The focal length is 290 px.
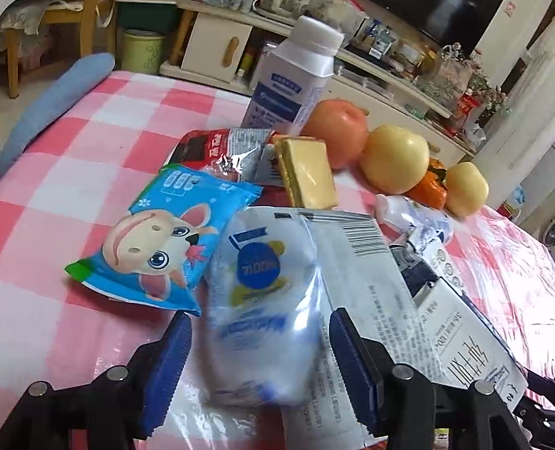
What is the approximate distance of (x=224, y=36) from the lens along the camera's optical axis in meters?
1.035

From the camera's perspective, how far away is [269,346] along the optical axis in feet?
0.331

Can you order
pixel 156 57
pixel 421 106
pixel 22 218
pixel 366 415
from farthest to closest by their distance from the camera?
pixel 421 106 > pixel 156 57 > pixel 22 218 > pixel 366 415

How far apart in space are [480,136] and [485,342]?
170.2 centimetres

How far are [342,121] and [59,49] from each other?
1781 mm

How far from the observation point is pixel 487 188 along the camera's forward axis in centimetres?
35.2

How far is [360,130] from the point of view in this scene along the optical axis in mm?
276

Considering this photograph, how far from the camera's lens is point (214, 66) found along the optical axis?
1139 mm

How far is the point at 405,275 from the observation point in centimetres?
20.6

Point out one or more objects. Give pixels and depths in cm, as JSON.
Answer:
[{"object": "shiny translucent blue-and-white packet", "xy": [261, 307], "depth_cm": 10.9}, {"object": "white squarish bottle", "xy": [294, 81], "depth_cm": 20.8}, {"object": "blue cartoon-animal packet", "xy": [171, 246], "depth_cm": 13.2}]

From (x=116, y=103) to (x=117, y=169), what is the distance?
11.3 cm

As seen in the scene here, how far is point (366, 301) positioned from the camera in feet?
0.405

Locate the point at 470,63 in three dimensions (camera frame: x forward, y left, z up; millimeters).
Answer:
(1290, -1201, 1016)

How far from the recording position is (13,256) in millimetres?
118

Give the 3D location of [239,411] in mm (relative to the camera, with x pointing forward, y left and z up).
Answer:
(122, 18, -93)

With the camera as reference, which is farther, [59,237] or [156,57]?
[156,57]

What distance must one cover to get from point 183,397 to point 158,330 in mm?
38
